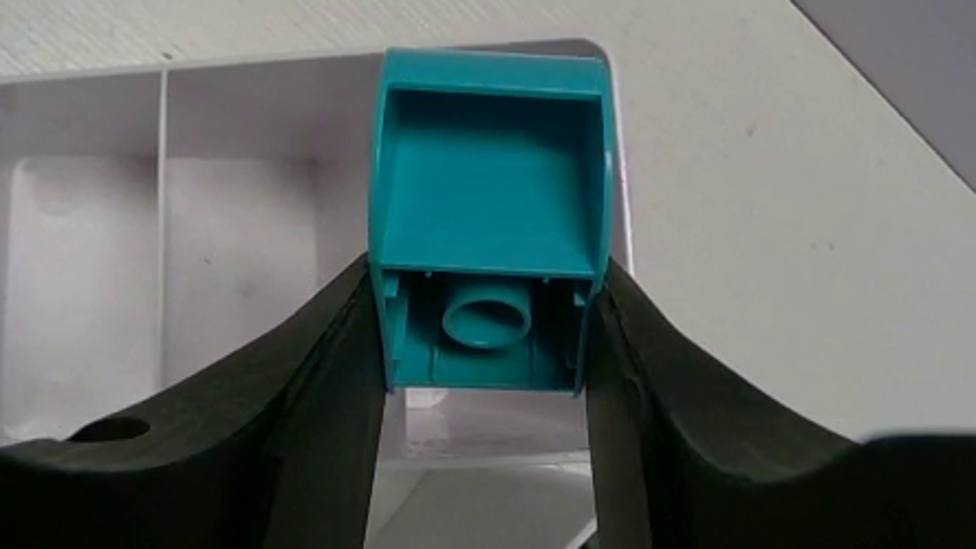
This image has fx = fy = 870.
Operator: Can you estimate how long the cyan-blue plastic brick is, in inches? Digits only.
Robot: 2.1
Operator: how wide would u say the cyan-blue plastic brick is
I need it in inches. Digits only.
Robot: 1.4
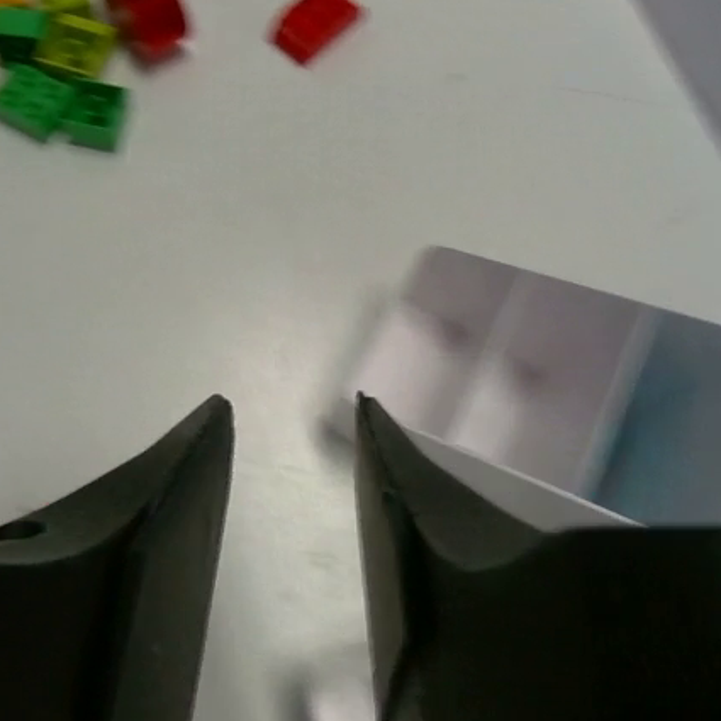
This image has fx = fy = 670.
Operator: how wide would u say the green brick near (33, 100) is
I need it in inches. Digits only.
Robot: 1.5
